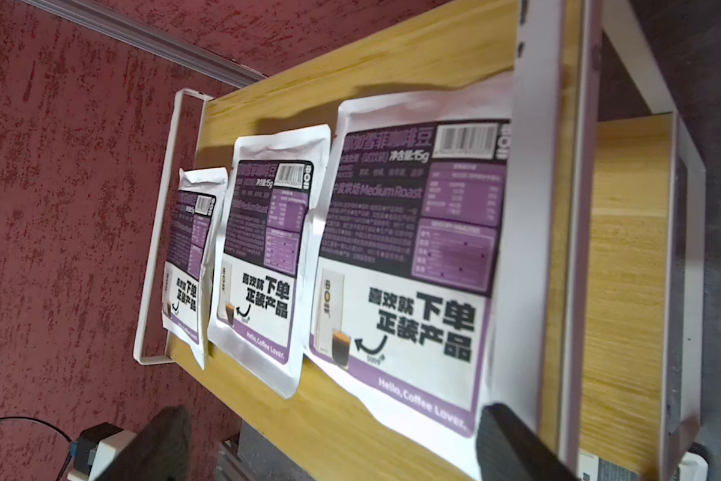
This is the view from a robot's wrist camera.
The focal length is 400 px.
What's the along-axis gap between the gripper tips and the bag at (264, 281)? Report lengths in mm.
Approximately 112 millimeters.
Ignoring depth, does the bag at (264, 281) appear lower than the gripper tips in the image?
No.
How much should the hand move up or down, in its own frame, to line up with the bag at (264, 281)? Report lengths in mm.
Down: 44 millimeters.
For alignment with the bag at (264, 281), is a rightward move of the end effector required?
No
